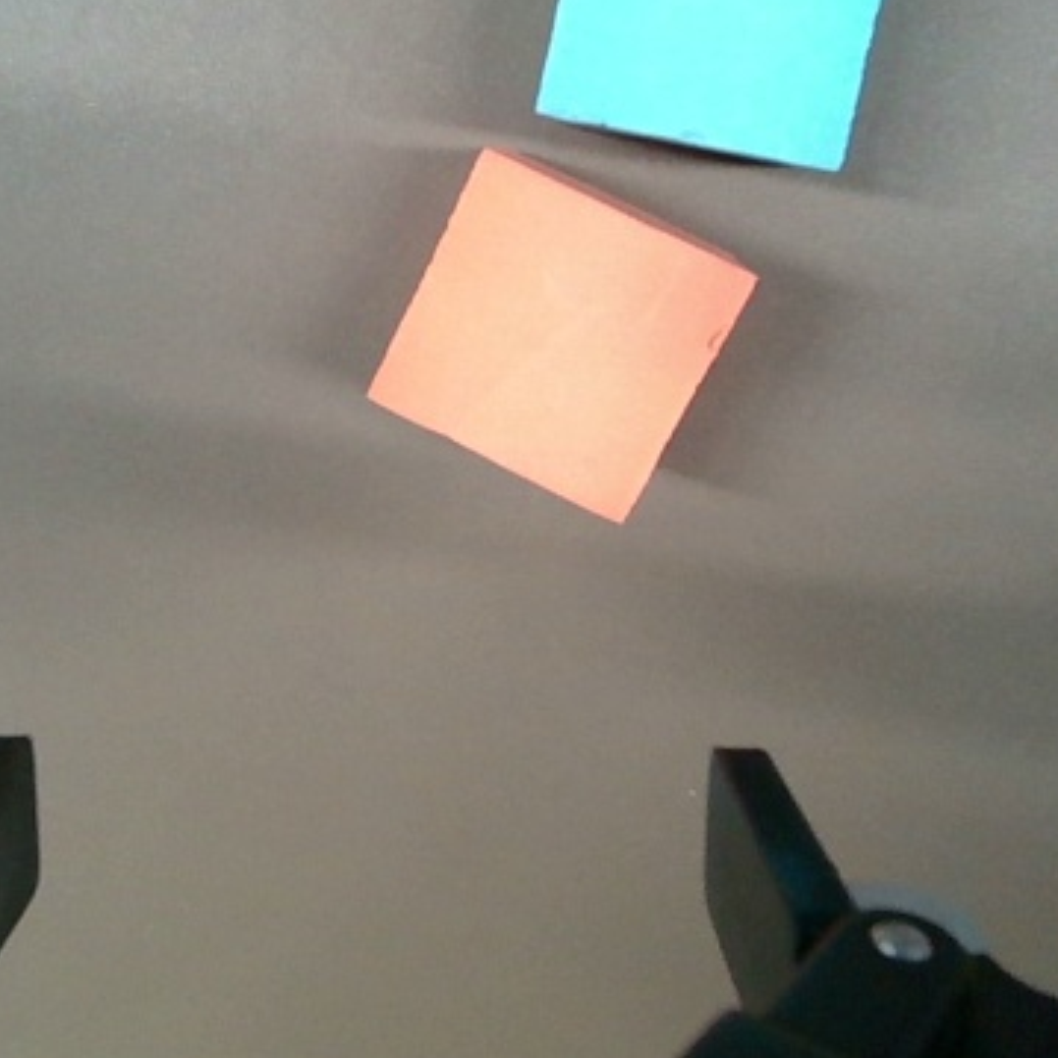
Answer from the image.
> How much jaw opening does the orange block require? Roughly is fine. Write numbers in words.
Sixty millimetres
